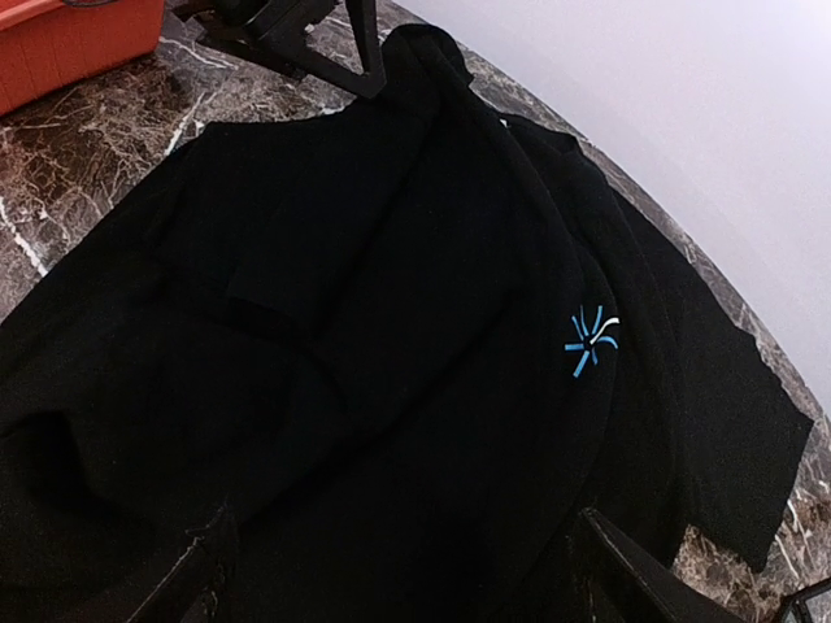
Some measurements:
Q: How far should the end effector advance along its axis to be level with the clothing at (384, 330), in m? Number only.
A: 0.162
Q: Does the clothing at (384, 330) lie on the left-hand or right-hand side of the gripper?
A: left
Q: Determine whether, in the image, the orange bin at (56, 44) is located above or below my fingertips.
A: Above.
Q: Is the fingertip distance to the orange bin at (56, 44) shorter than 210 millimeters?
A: No.
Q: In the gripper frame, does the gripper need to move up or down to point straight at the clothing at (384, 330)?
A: down
